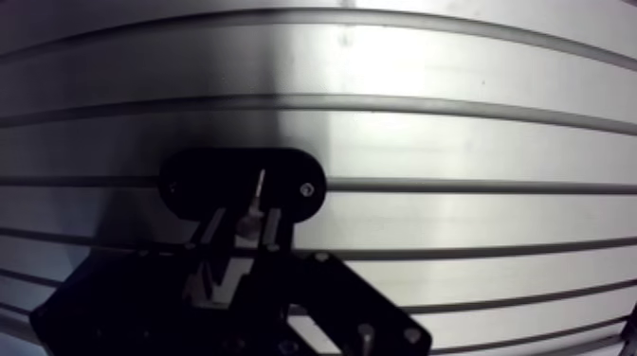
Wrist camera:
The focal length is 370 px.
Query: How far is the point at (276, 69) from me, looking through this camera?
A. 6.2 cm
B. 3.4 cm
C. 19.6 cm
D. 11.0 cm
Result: C
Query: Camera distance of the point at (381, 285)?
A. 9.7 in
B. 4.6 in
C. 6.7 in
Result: A
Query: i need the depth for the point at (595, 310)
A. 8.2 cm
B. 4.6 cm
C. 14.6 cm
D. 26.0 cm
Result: D
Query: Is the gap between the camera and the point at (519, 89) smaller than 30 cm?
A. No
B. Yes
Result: B
